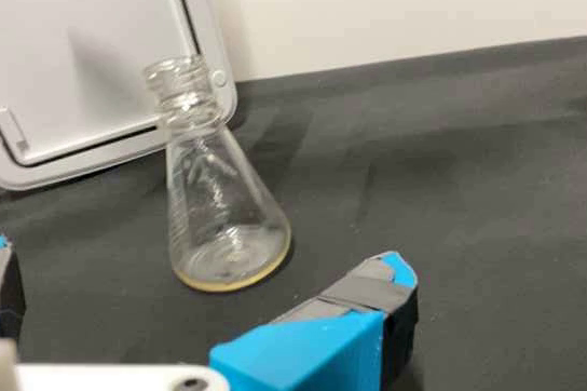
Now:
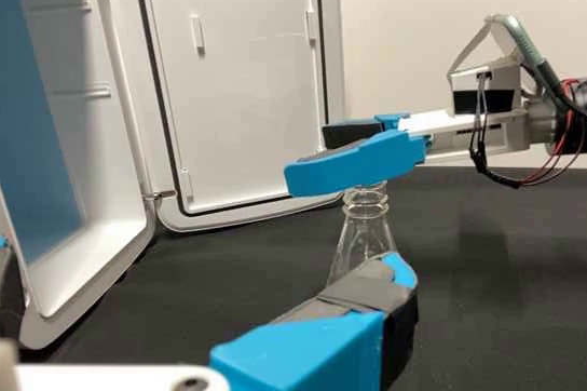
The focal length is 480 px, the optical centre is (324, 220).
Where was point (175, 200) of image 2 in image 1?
[1, 150]
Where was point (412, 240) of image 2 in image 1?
[312, 157]
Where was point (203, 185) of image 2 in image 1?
[34, 124]
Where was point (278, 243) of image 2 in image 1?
[145, 186]
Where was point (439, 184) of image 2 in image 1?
[353, 86]
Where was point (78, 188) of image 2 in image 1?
out of view
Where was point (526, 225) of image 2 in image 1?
[448, 118]
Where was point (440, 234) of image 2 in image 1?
[346, 145]
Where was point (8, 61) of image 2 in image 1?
out of view
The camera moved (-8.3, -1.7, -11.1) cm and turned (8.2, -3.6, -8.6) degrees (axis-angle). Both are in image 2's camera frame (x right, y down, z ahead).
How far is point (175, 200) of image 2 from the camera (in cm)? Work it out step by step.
In image 1: (1, 150)
Lens distortion: too large to triangulate
Depth by eye ≈ 59.7 cm
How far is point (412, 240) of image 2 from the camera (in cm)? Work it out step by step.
In image 1: (312, 157)
Lens distortion: small
Without the rotation = (312, 157) rotated by (-8.2, 3.6, 8.6) degrees = (346, 227)
Disparity in x = 346 − 412 = -66 px
Pixels from centre = 346 − 324 = 22 px
Depth = (focal length × move right − pixels from centre × move ahead) ÷ disparity = (480 × (-8.3) − 22 × (-11.1)) ÷ (-66) = (-3984 − (-244.2)) ÷ (-66) = -3739.8 ÷ (-66) = 56.7 cm
